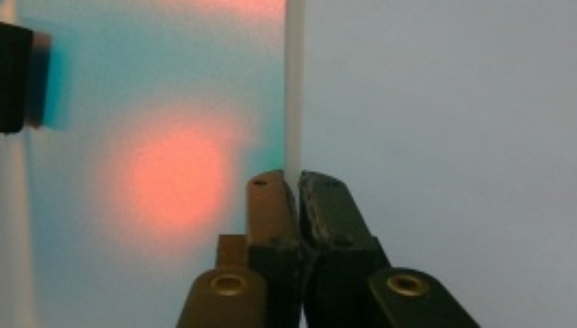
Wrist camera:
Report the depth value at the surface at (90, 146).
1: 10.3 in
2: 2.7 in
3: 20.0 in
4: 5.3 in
4

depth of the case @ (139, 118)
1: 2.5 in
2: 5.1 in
2

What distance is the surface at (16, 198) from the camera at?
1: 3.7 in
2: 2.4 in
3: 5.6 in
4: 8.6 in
3

